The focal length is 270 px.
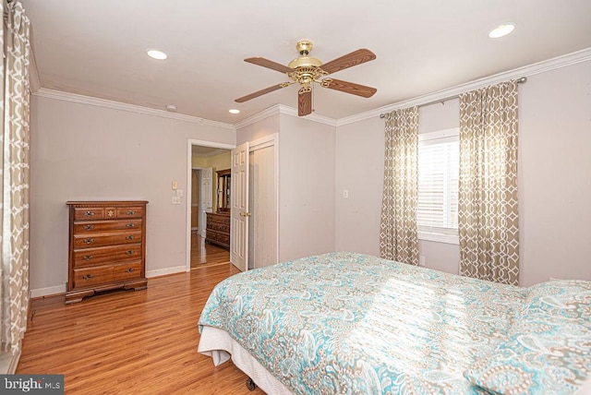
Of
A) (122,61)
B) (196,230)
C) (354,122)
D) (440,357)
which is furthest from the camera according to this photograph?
(196,230)

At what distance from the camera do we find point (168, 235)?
4.22 meters

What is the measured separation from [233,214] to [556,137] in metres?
4.37

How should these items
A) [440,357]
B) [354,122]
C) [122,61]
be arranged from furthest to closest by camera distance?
1. [354,122]
2. [122,61]
3. [440,357]

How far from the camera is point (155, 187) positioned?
4109 mm

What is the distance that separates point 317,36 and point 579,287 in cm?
230

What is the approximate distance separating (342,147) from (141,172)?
10.4ft

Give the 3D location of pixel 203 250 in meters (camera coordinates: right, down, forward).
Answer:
(-2.06, 1.19, 6.02)

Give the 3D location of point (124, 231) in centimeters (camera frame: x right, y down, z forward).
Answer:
(-218, 43, 343)

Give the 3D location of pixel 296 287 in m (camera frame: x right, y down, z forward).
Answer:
(0.01, 0.59, 1.77)

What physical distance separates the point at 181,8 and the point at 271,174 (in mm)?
2385

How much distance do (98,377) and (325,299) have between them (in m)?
1.69

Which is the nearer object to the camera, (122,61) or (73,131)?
(122,61)

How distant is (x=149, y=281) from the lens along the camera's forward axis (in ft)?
12.7

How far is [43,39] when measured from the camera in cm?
225

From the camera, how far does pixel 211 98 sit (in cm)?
356

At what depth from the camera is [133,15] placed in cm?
195

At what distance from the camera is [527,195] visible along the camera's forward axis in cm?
272

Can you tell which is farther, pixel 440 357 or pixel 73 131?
pixel 73 131

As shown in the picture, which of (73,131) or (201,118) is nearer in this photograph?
(73,131)

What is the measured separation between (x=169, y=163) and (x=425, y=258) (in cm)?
397

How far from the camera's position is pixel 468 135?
3.06 meters

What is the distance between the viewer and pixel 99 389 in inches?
68.5
